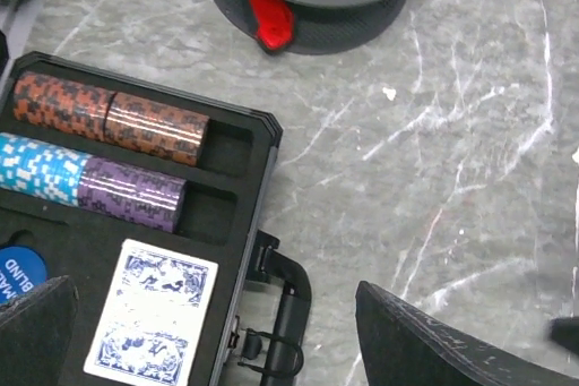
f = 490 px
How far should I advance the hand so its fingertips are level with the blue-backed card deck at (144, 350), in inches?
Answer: 2.3 in
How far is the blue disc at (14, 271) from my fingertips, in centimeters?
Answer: 24.9 cm
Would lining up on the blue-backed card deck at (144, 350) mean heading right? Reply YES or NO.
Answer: NO
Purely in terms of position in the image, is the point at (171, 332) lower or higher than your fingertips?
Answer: lower
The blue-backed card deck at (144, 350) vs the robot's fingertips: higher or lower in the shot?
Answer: lower
